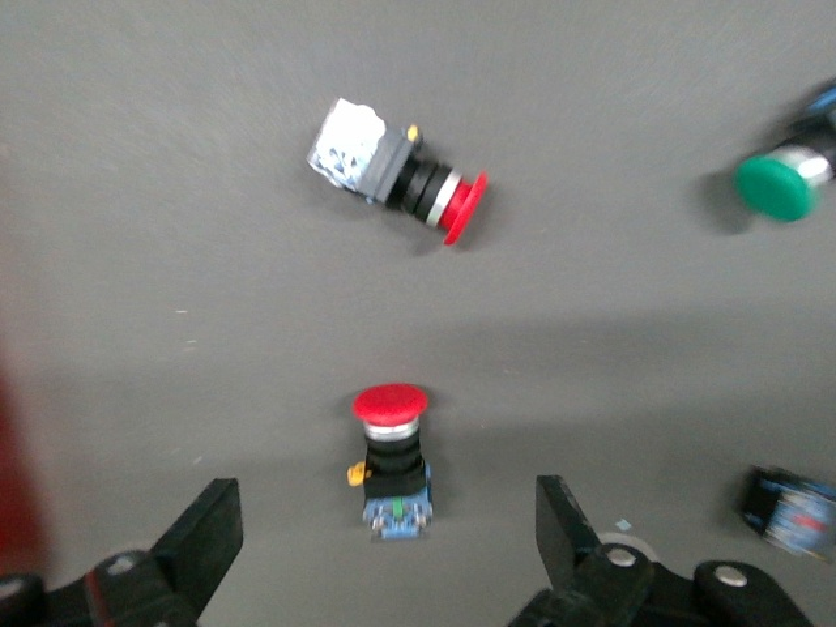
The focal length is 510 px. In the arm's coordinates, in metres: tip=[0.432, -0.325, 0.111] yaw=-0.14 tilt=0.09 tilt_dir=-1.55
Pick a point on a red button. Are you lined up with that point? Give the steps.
Red button: pixel (392, 451)
Where the gripper would land: (398, 413)
Gap right in the picture ~ -0.004 m
Gap up in the picture ~ -0.022 m
Picture right, in the arm's axes = (cos(yaw), sin(yaw)) = (cos(-0.14), sin(-0.14)) = (0.990, -0.140)
Picture up, in the arm's axes = (-sin(yaw), cos(yaw)) = (0.140, 0.990)
Move = gap right * picture right + gap up * picture up = -0.004 * (0.990, -0.140) + (-0.022) * (0.140, 0.990) = (-0.007, -0.021) m
Target = tip + move = (0.432, -0.325) + (-0.007, -0.021) = (0.425, -0.346) m
Distance to move = sqrt((-0.007)**2 + (-0.021)**2) = 0.022 m
Lined up (within 0.02 m)? 0.022 >= 0.02, so no
